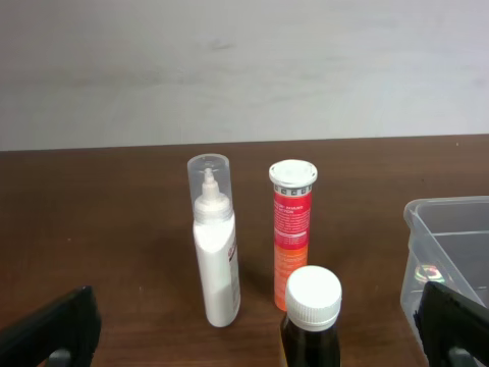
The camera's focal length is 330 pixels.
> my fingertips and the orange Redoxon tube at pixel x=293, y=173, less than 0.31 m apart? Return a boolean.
True
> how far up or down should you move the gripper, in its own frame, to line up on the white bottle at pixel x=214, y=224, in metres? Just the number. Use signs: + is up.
-0.06
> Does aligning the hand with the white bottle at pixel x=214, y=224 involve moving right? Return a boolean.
False
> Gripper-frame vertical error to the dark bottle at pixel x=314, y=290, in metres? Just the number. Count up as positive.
-0.06
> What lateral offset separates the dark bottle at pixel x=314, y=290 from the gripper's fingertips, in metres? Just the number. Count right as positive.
0.03
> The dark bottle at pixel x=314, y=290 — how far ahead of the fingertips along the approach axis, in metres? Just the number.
0.06
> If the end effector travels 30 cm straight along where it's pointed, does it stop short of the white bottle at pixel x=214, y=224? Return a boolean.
False
